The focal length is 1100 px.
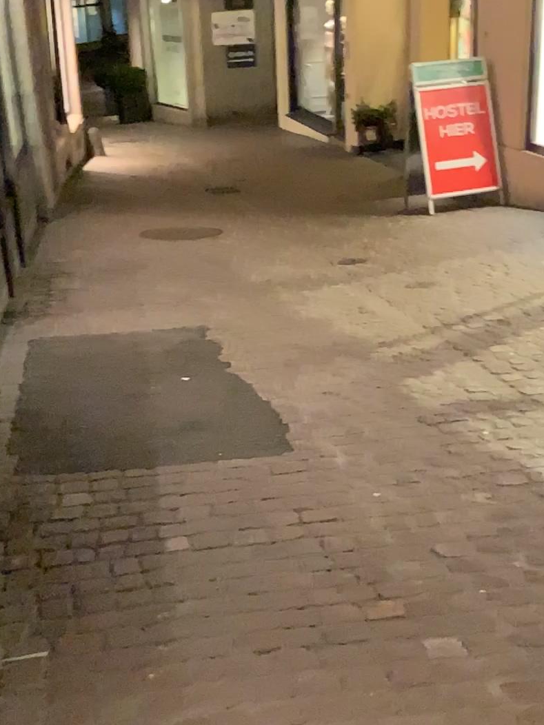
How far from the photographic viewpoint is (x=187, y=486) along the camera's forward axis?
3.59m

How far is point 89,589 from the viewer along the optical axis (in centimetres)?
289

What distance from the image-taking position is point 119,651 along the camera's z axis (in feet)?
8.42

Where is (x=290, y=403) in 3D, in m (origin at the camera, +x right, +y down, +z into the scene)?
(0.07, 0.17, 4.41)

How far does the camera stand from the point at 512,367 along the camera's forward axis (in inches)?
187

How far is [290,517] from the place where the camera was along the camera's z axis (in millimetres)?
3316

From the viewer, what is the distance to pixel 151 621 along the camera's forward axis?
2711 mm

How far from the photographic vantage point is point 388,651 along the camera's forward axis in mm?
2529

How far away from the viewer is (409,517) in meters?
3.28

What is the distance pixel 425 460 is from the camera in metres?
3.73
